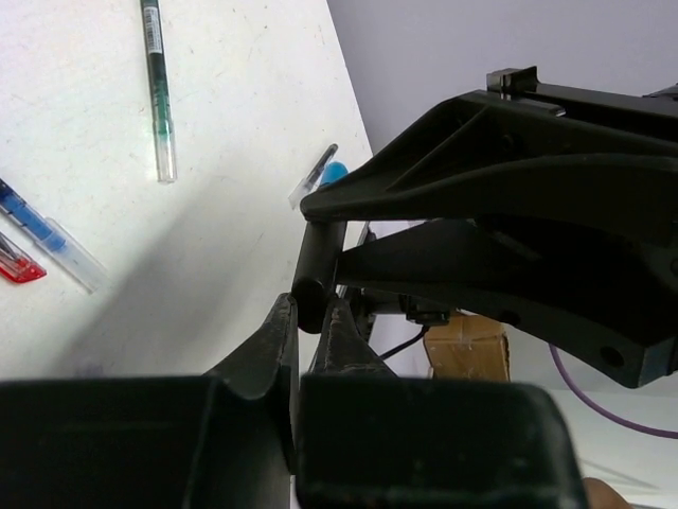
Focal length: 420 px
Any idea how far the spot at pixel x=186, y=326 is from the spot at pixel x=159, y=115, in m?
About 0.144 m.
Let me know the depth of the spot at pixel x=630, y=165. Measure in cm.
About 9.6 cm.
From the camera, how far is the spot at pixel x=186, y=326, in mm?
About 292 mm.
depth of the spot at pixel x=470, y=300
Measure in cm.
About 15.3 cm.
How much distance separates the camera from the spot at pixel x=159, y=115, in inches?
About 10.8 in.
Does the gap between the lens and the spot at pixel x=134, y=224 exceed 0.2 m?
Yep.
